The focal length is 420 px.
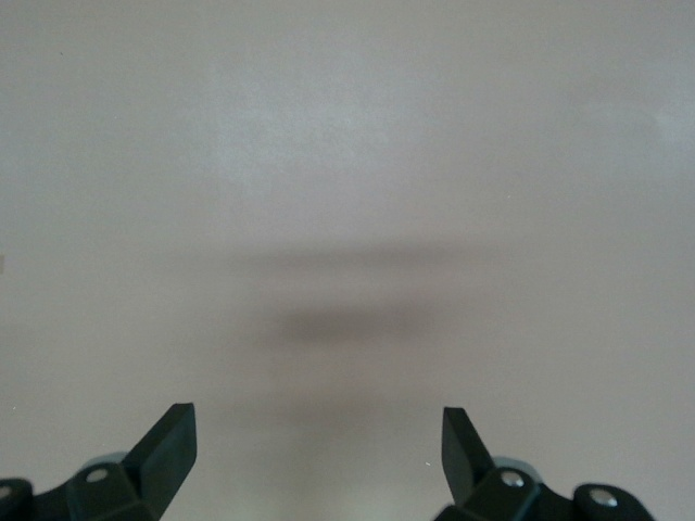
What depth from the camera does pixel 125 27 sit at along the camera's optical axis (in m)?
0.465

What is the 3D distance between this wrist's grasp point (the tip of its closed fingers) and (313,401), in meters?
0.422

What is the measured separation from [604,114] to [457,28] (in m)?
0.212

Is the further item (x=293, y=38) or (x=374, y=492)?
(x=374, y=492)

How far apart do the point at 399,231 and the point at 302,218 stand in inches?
4.77

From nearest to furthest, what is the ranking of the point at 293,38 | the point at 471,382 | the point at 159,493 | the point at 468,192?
the point at 159,493 → the point at 293,38 → the point at 468,192 → the point at 471,382

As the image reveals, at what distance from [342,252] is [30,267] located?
382 mm

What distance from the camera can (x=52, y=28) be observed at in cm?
46.1

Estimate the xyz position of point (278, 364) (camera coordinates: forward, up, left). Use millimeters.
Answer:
(551, -134, 94)

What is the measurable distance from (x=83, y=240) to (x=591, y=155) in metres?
0.637

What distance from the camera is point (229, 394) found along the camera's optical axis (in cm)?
55.5

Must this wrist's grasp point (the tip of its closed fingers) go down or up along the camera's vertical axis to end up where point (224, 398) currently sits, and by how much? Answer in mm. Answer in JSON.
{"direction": "down", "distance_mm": 122}

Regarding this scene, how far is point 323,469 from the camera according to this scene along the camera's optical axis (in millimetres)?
585

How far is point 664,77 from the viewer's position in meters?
0.513

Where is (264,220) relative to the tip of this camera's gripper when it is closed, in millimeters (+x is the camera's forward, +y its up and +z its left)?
(351, 110, 94)

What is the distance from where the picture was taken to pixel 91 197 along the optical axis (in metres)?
0.497

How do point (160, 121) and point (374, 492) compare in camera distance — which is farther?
point (374, 492)

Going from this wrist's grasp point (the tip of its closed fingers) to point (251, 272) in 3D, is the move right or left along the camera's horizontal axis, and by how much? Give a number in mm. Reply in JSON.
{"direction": "left", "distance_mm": 113}

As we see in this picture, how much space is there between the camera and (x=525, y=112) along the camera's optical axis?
0.510 meters

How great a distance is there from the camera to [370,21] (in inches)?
18.88

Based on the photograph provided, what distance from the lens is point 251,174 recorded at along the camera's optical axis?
1.652ft

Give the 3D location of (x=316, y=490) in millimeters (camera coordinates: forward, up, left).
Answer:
(590, -322, 48)

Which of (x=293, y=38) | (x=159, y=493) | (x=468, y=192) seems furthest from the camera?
(x=468, y=192)

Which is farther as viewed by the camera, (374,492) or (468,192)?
(374,492)

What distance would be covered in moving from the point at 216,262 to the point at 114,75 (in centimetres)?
24.1

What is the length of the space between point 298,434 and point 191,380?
160 mm

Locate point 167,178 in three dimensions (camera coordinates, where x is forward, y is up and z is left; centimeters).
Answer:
(49.8, 10.0, 21.7)
